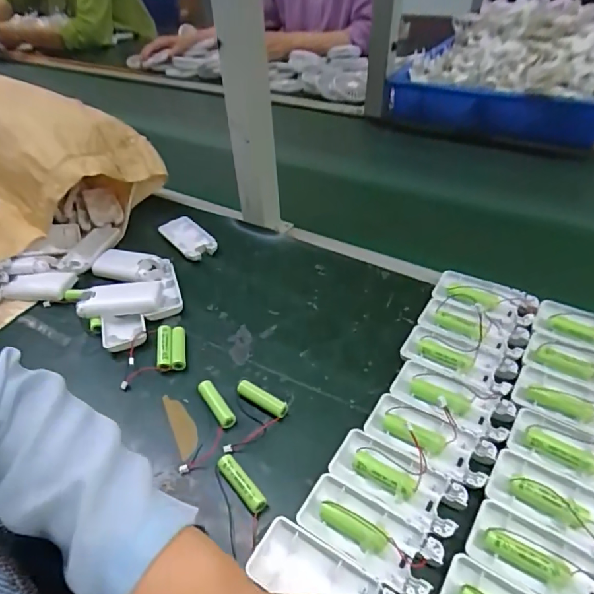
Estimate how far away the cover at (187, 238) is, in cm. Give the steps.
Edges: (173, 219), (211, 255)
Physical span ≈ 6.9 cm
Apparent span = sqrt((211 - 173)^2 + (255 - 219)^2) = 52 px
Focal length ≈ 460 px
Distance from the camera = focal length * physical span / apparent span = 460 * 6.9 / 52 = 61.0 cm
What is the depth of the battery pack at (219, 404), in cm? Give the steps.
Edges: (202, 381), (231, 427)
Physical span ≈ 5.0 cm
Apparent span = sqrt((231 - 202)^2 + (427 - 381)^2) = 54 px
Distance from the camera = focal length * physical span / apparent span = 460 * 5.0 / 54 = 42.6 cm
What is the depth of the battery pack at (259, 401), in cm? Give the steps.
Edges: (237, 385), (286, 413)
Physical span ≈ 5.2 cm
Apparent span = sqrt((286 - 237)^2 + (413 - 385)^2) = 56 px
Distance from the camera = focal length * physical span / apparent span = 460 * 5.2 / 56 = 42.7 cm
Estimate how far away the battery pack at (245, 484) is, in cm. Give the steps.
Edges: (221, 457), (262, 511)
Physical span ≈ 5.3 cm
Apparent span = sqrt((262 - 221)^2 + (511 - 457)^2) = 68 px
Distance from the camera = focal length * physical span / apparent span = 460 * 5.3 / 68 = 35.9 cm
